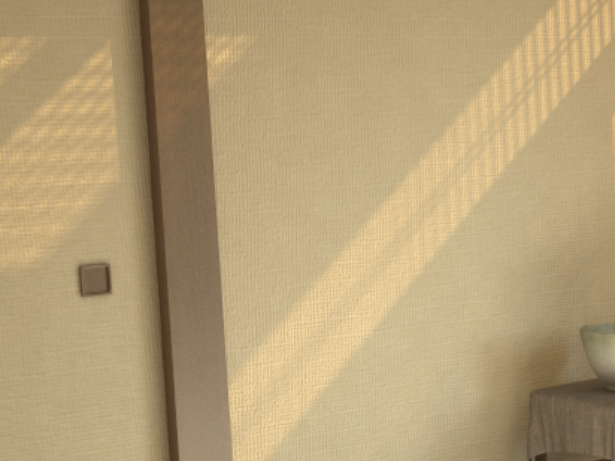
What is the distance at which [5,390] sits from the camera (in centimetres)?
410

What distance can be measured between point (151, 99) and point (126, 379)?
91 centimetres

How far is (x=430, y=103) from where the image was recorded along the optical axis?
190 inches

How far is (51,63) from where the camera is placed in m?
4.17

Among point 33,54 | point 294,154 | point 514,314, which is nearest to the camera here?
point 33,54

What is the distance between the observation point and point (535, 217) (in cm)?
506

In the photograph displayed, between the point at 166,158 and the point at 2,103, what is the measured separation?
54 cm

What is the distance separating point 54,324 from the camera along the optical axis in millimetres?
4173

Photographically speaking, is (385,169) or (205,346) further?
(385,169)

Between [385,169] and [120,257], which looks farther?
[385,169]

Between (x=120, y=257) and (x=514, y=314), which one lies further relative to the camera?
(x=514, y=314)

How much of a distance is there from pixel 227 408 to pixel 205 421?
0.29 ft

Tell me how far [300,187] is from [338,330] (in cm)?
52

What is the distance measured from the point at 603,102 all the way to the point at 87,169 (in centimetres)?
214

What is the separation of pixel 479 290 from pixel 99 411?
5.00ft

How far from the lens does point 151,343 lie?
433cm

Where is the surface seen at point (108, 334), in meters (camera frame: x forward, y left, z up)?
(4.26, 0.64, -0.33)

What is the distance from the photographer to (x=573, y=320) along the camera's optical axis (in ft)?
16.9

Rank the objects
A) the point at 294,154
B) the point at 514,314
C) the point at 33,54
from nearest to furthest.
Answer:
1. the point at 33,54
2. the point at 294,154
3. the point at 514,314

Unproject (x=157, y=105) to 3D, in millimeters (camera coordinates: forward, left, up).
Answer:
(4248, 478, 400)

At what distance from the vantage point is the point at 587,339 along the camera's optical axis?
4.69m

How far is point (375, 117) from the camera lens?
472cm

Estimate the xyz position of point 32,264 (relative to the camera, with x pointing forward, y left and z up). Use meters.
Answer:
(4.14, 0.85, -0.11)
